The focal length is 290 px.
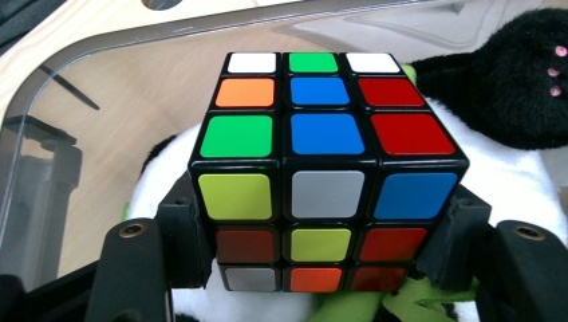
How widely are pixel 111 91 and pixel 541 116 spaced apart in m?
0.167

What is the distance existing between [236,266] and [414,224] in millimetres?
52

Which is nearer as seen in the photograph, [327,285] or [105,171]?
[327,285]

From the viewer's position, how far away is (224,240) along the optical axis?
0.261 feet

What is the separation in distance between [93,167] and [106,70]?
14.9 cm

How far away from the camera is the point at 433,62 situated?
12.5 cm

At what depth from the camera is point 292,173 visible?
0.065 meters

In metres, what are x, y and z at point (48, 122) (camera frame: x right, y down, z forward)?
(-0.093, -0.015, 0.114)

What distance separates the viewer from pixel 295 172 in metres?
0.064

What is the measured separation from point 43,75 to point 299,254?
11.7 cm

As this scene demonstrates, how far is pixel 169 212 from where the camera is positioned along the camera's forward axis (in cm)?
7.1

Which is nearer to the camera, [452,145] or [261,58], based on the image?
[452,145]

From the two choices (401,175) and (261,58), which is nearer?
(401,175)

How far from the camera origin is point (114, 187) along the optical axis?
231mm

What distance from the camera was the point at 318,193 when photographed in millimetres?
68

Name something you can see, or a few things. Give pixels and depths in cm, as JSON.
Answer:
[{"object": "plush", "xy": [509, 187], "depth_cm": 11.3}]

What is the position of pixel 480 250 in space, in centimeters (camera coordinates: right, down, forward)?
(4.5, 2.0, 6.6)

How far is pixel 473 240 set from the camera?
0.069 m
